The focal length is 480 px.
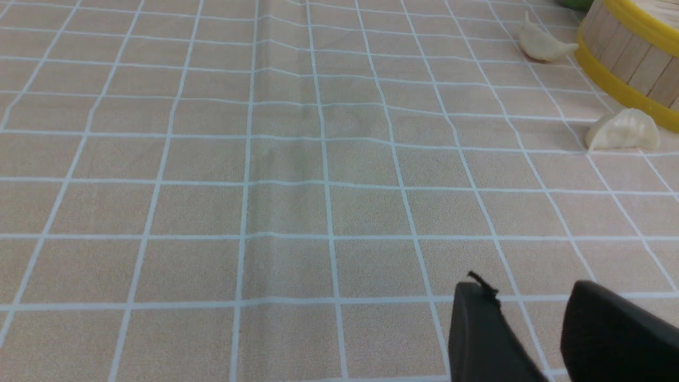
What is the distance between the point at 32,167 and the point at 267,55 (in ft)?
0.591

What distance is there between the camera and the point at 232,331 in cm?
21.0

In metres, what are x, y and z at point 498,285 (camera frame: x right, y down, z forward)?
(0.080, 0.045, 0.246)

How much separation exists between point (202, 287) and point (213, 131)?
0.113 m

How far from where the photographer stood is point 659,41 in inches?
13.80

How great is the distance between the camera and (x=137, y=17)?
1.262 feet

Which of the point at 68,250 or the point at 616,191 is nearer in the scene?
the point at 68,250

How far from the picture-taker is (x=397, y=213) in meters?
0.271

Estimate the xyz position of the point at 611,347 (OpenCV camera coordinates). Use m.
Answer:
(0.056, 0.031, 0.100)

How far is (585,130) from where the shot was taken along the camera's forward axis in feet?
1.162

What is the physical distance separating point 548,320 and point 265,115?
20.6 centimetres

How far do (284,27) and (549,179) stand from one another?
24.2cm

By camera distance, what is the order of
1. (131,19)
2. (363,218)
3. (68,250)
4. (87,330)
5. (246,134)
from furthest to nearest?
(131,19)
(246,134)
(363,218)
(68,250)
(87,330)

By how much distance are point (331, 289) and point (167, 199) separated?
0.101 meters

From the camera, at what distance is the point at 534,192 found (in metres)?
0.299

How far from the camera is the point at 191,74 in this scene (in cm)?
33.9

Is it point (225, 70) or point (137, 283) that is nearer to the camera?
point (137, 283)

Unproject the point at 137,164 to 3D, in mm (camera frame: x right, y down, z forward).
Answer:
(-116, -19, 272)

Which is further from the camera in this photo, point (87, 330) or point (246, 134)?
point (246, 134)

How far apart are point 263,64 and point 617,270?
268mm

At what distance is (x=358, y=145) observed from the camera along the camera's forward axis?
30.8cm

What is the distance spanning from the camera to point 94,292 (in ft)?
0.705

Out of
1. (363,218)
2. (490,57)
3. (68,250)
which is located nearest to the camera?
(68,250)
